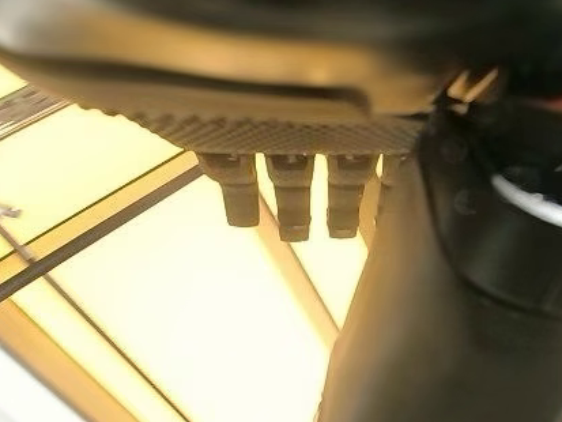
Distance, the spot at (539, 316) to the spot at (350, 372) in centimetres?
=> 3.1 cm
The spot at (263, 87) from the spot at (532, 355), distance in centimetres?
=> 5.2 cm
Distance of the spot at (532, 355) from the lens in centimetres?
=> 5.1 cm
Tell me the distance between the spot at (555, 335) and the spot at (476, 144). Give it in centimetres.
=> 2.7 cm
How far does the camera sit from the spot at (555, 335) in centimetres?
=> 4.9 cm
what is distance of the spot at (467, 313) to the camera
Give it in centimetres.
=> 5.1 cm
